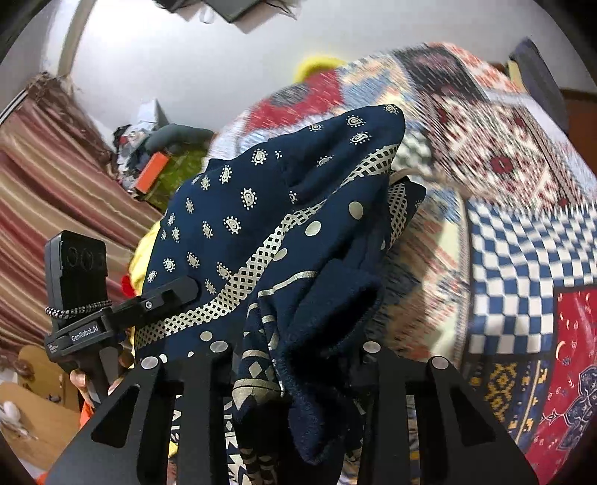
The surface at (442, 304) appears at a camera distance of 5.7 in.
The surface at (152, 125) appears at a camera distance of 46.4 in.
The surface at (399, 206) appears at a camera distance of 5.5 in.
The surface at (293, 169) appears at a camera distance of 5.1 in.
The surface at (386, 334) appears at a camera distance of 6.3 in.
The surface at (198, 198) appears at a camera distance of 5.8 in.
